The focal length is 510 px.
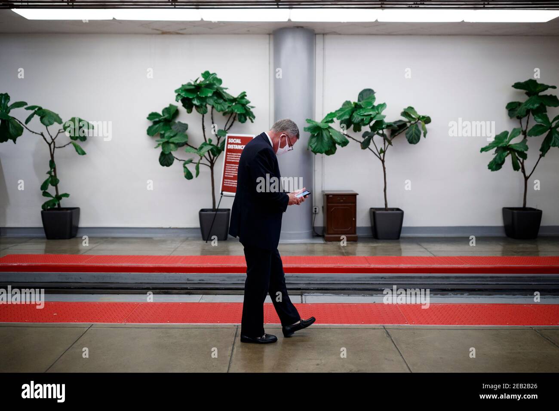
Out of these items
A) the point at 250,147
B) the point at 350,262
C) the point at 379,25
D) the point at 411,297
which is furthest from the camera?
the point at 379,25

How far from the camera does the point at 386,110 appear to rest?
830cm

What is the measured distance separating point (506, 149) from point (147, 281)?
215 inches

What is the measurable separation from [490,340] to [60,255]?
209 inches

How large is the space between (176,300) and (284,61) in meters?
4.27

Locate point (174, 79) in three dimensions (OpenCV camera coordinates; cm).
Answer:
(-169, -204, 825)

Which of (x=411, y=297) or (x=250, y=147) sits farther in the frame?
(x=411, y=297)

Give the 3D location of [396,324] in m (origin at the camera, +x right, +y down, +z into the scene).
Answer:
(1.00, 1.02, 4.38)

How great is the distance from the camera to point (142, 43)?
8.20 metres

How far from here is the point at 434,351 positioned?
12.3 feet

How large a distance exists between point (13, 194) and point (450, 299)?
697 centimetres

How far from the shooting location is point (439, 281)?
577cm

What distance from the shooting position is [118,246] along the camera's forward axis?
24.5 feet

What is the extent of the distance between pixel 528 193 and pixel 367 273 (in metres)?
4.05

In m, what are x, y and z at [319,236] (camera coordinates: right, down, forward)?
(0.66, 0.51, 8.31)

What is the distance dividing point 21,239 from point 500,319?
23.0ft

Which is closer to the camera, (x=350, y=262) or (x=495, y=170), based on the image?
(x=350, y=262)

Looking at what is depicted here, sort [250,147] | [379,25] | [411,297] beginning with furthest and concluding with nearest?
[379,25] > [411,297] > [250,147]

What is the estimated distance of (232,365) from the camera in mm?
3488

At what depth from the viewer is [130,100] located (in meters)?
8.27

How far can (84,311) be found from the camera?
4.75m

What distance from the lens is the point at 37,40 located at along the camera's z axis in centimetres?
821
